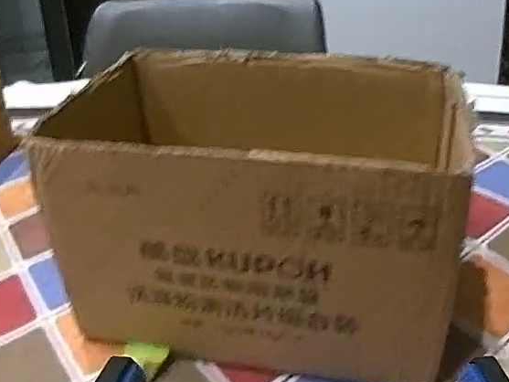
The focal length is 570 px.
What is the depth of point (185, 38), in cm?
79.2
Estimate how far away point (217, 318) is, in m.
0.312
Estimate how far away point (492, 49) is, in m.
1.438
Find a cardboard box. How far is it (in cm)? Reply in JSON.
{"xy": [270, 211], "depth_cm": 26.2}
